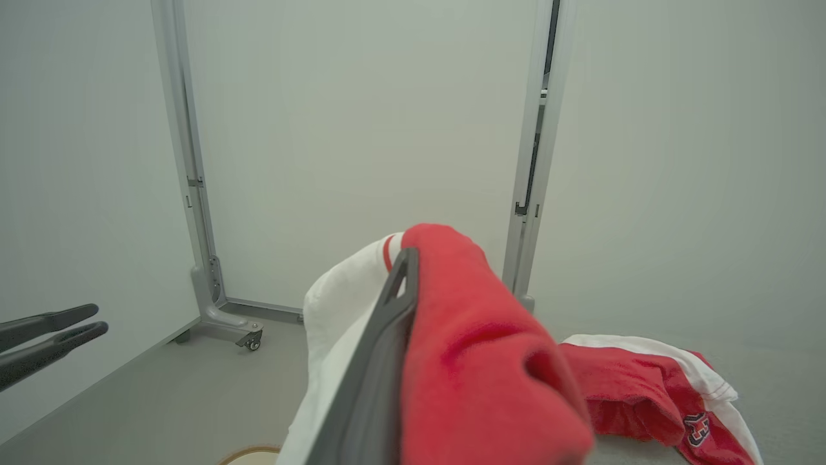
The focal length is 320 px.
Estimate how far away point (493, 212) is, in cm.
84.9
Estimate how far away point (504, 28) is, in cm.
72.8
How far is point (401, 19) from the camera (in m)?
0.765
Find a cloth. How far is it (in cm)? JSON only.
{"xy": [658, 394], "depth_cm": 29.0}
